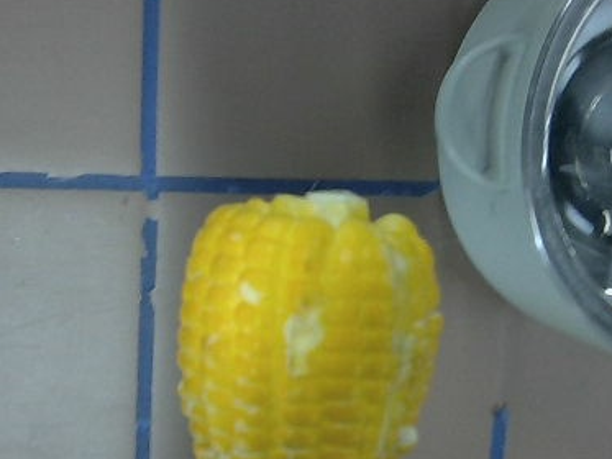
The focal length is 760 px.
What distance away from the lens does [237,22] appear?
0.46 m

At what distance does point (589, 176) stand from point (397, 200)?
0.355ft

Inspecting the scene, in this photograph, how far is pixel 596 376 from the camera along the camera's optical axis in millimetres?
516

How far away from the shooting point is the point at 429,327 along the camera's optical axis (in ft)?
0.52

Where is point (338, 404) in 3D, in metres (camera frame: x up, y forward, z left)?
(-0.033, 0.144, -0.006)

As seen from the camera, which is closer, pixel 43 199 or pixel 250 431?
pixel 250 431

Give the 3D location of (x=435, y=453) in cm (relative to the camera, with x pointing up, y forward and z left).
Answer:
(-14.7, 50.6, -8.5)

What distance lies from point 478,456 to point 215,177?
253mm

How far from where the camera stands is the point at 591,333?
14.27 inches

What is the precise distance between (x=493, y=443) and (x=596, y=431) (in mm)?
72

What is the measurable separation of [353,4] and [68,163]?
19.8 cm

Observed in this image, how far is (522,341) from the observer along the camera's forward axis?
50.3 cm

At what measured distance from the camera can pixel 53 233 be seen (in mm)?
450

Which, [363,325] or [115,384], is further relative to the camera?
[115,384]

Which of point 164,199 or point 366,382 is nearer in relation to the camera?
point 366,382

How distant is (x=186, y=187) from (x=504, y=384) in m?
0.24

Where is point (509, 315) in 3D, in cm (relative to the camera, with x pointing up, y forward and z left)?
(-5.5, 49.8, -12.9)

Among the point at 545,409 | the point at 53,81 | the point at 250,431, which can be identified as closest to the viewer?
the point at 250,431

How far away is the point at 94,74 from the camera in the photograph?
44.7 centimetres

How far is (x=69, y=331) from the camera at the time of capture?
0.46m

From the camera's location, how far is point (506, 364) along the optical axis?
0.51 metres

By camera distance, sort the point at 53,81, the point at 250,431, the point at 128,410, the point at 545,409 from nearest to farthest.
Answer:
the point at 250,431
the point at 53,81
the point at 128,410
the point at 545,409

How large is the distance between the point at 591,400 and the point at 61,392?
345 millimetres
